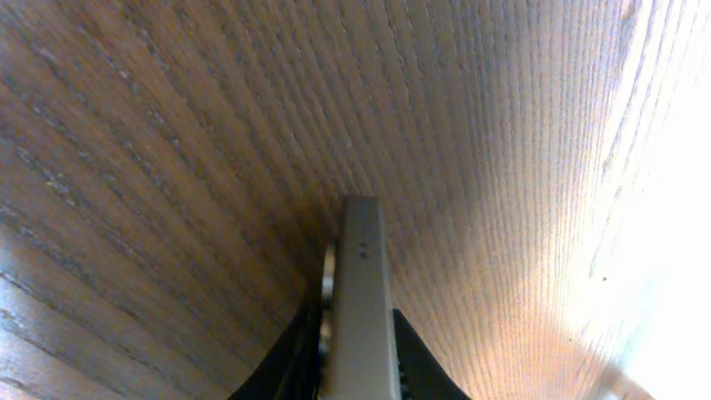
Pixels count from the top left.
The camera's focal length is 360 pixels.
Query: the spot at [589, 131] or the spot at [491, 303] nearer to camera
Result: the spot at [589, 131]
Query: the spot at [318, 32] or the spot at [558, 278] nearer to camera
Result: the spot at [318, 32]
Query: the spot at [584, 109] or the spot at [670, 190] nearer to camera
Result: the spot at [584, 109]
